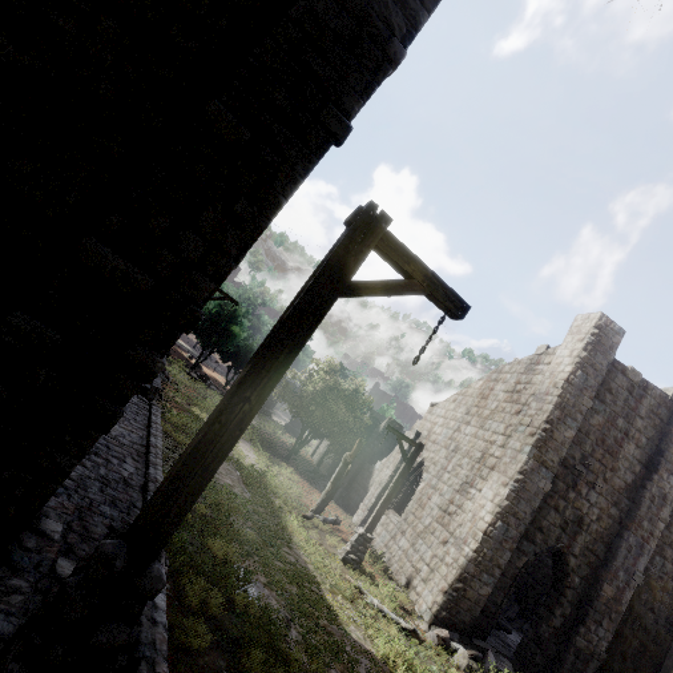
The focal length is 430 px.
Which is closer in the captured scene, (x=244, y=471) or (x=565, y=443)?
(x=565, y=443)

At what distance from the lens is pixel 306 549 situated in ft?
43.3

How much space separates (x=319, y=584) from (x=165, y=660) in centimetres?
726

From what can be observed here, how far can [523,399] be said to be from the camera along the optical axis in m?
16.6

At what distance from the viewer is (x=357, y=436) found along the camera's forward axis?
2954cm

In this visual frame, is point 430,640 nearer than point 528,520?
Yes

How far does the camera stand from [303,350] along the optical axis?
246ft

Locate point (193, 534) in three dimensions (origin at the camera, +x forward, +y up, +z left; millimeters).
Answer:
(9682, -4398, 3124)

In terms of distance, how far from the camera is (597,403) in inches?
593

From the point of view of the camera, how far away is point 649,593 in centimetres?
1487

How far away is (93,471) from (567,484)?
14.6 m

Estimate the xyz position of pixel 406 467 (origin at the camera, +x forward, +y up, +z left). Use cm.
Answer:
(1490, -468, -252)

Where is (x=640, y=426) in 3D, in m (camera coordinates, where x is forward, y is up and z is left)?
(15.26, -3.45, -11.56)

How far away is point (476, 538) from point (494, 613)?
2.73 metres

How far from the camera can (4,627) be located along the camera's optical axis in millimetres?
3843

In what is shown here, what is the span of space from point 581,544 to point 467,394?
27.2 feet

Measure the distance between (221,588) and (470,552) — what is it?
889 centimetres

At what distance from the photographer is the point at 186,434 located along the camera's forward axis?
1885cm

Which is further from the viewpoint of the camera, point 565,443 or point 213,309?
point 213,309

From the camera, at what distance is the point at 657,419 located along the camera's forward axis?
50.5 ft

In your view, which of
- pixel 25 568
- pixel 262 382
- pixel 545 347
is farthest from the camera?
pixel 545 347

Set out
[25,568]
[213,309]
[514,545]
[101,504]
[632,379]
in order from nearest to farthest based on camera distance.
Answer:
[25,568]
[101,504]
[514,545]
[632,379]
[213,309]

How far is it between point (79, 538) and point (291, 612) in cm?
499
